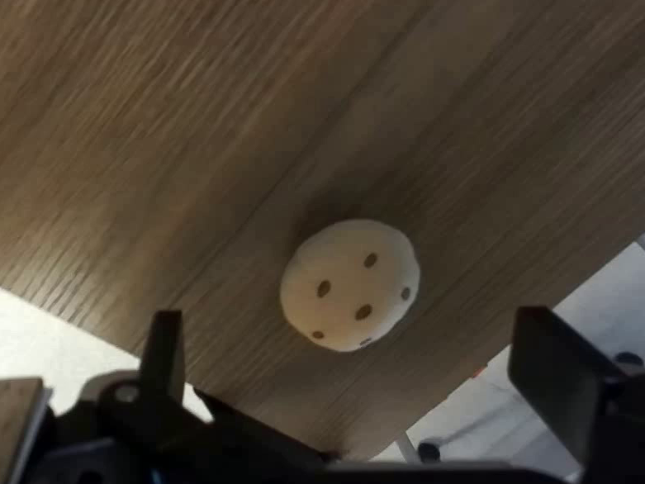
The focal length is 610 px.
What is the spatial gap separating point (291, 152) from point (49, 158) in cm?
8.6

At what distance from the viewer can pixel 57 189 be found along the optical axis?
211 mm

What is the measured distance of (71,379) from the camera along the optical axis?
44.53 inches

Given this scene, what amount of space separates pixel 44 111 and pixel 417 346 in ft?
0.611

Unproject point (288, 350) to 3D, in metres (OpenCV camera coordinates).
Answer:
(-0.015, 0.049, 0.270)

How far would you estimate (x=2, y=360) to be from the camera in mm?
1067

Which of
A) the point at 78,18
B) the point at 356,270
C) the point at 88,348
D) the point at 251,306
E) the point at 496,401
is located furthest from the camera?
the point at 496,401

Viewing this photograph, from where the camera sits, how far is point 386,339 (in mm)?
277

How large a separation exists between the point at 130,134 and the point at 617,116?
0.595 feet

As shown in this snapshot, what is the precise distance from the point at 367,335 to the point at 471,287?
0.067 meters

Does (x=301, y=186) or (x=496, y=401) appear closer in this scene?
(x=301, y=186)

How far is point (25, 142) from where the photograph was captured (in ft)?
0.657

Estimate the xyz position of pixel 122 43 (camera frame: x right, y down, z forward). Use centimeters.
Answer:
(-6.5, -6.4, 19.2)

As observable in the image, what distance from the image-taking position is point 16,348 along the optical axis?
1062mm

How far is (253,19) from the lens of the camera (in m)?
0.198

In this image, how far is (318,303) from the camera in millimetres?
224

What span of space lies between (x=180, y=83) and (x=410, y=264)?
0.103m

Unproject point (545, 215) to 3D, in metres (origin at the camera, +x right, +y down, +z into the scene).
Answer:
(0.090, -0.011, 0.261)

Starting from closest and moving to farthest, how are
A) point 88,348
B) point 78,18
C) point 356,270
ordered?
point 78,18 → point 356,270 → point 88,348

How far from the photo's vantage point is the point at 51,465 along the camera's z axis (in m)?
0.101

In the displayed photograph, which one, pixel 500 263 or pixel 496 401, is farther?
pixel 496 401

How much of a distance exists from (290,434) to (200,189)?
0.140m

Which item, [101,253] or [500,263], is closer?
[101,253]
